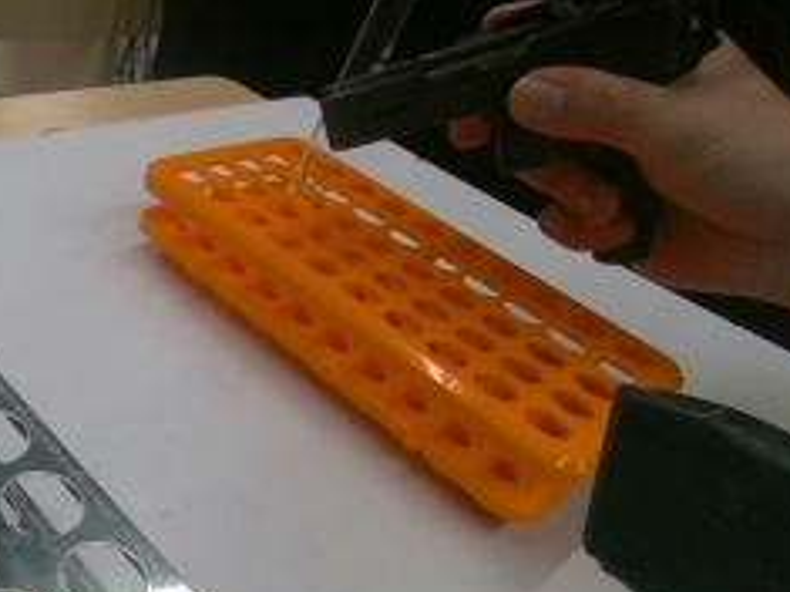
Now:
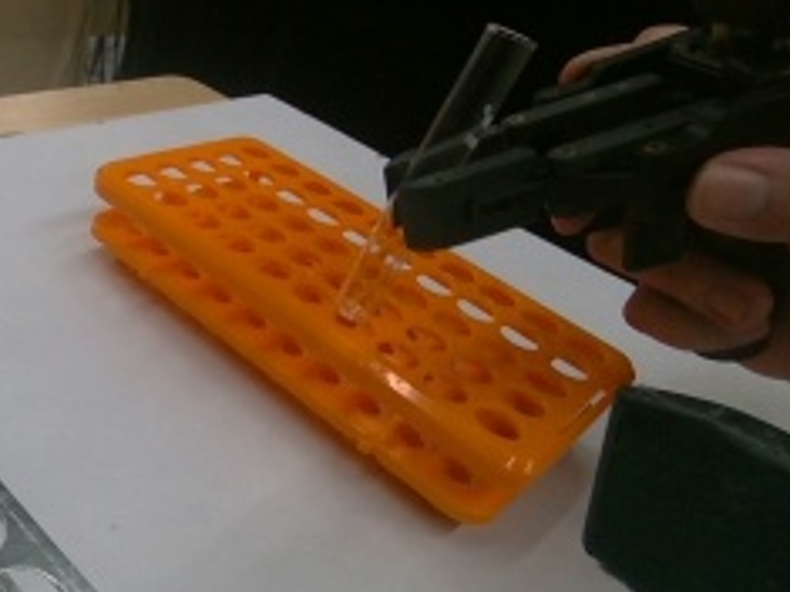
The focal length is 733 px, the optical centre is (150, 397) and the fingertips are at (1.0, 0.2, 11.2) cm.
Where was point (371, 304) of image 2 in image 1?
[419, 303]
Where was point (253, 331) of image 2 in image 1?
[300, 327]
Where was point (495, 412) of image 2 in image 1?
[545, 411]
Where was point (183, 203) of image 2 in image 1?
[231, 200]
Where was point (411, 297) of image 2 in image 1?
[459, 298]
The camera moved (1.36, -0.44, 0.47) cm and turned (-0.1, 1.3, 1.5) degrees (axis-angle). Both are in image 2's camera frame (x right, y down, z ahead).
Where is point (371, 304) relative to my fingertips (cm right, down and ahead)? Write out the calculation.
In image 1: (419, 303)
Lens distortion: small
Corrected for the turn = (419, 303) rotated by (0.1, -1.3, -1.5) degrees = (398, 296)
Disparity in x = 398 − 371 = 27 px
Pixels from centre = 398 − 150 = 248 px
Depth = (focal length × move right − pixels from centre × move ahead) ÷ disparity = (733 × 1.36 − 248 × 0.47) ÷ 27 = (996.88 − 116.56) ÷ 27 = 880.32 ÷ 27 = 32.6 cm
Right of the camera = (x − centre x) × depth ÷ focal length = (371 − 150) × 32.6 ÷ 733 = 9.8 cm
Down from the camera = (y − centre y) × depth ÷ focal length = (304 − 397) × 32.6 ÷ 733 = -4.1 cm
Offset = (right, down, depth) − fingertips = (9.8, -4.1, 32.6) − (1.0, 0.2, 11.2) = (8.8, -4.3, 21.4) cm
Between the fingers? no
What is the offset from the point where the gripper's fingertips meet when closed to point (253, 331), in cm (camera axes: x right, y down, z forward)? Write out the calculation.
In image 1: (300, 327)
Lens distortion: small
Corrected for the turn = (300, 327) rotated by (0.1, -1.3, -1.5) degrees = (281, 322)
Disparity in x = 281 − 253 = 28 px
Pixels from centre = 281 − 150 = 131 px
Depth = (focal length × move right − pixels from centre × move ahead) ÷ disparity = (733 × 1.36 − 131 × 0.47) ÷ 28 = (996.88 − 61.57) ÷ 28 = 935.31 ÷ 28 = 33.4 cm
Right of the camera = (x − centre x) × depth ÷ focal length = (253 − 150) × 33.4 ÷ 733 = 4.7 cm
Down from the camera = (y − centre y) × depth ÷ focal length = (331 − 397) × 33.4 ÷ 733 = -3.0 cm
Offset = (right, down, depth) − fingertips = (4.7, -3.0, 33.4) − (1.0, 0.2, 11.2) = (3.7, -3.2, 22.2) cm
Between the fingers? no
